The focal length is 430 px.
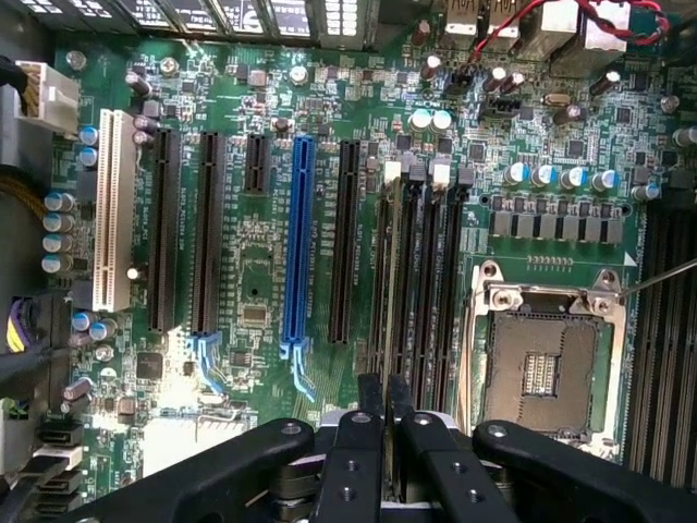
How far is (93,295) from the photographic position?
7.36 inches

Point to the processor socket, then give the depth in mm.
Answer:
[545,360], 197 mm

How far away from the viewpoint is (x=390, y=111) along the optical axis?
19.1 cm

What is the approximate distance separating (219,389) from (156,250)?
0.065m

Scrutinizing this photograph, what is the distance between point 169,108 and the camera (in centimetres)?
18.8

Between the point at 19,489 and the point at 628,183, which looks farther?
the point at 628,183

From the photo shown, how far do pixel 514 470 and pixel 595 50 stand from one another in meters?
0.158

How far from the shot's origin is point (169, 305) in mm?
189

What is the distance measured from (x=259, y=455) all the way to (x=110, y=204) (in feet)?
0.443

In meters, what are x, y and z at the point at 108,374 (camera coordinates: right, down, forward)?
(-0.109, 0.049, 0.195)

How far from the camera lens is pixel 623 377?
0.655ft

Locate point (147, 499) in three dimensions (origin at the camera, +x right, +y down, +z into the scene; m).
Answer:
(-0.036, 0.041, 0.075)

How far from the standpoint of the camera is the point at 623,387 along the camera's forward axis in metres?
0.200

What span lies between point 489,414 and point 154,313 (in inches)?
6.18

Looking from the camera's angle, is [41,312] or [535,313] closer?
[41,312]

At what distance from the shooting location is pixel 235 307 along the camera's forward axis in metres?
0.194

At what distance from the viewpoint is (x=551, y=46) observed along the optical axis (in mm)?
177

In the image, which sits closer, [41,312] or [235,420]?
[41,312]
